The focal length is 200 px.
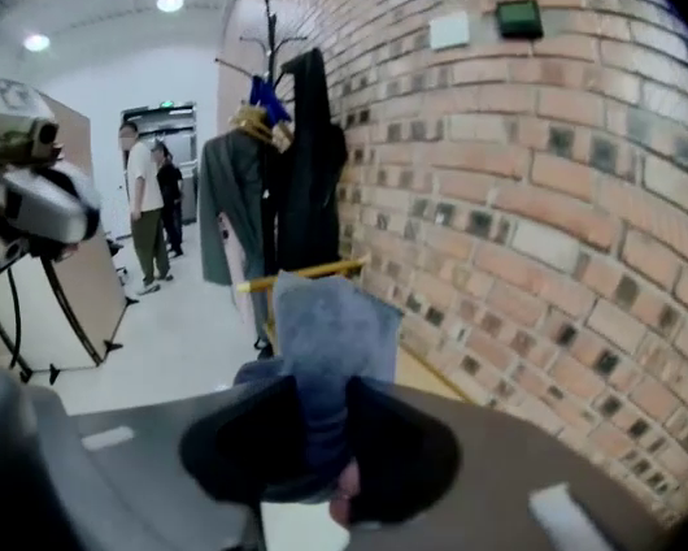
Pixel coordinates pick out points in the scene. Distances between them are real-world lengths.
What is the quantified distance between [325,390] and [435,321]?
454 millimetres

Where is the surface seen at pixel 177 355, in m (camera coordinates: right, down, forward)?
(-1.171, 0.561, 1.032)

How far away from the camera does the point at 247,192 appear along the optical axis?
68.2 cm

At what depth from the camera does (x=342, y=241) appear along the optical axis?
0.72 metres

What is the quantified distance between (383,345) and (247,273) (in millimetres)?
842

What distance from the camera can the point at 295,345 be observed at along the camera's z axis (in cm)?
9.6

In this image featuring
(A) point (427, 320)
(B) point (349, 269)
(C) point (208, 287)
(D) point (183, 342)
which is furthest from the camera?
(C) point (208, 287)

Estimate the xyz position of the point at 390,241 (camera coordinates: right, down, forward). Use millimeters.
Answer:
(129, -97, 546)

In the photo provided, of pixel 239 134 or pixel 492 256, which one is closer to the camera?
pixel 492 256

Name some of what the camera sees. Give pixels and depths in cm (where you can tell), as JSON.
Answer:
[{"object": "crumpled blue cloth", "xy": [326, 324], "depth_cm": 9.8}, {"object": "coat stand", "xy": [271, 40]}]

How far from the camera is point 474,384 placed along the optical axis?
0.40 m

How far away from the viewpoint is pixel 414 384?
38.8cm

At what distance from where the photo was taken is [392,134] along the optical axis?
0.45 m

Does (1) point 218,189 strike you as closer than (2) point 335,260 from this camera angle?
Yes

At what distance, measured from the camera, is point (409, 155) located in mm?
435

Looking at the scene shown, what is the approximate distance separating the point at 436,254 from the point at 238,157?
2.358ft

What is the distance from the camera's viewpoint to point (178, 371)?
3.063 feet

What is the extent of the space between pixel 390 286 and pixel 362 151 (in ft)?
1.36
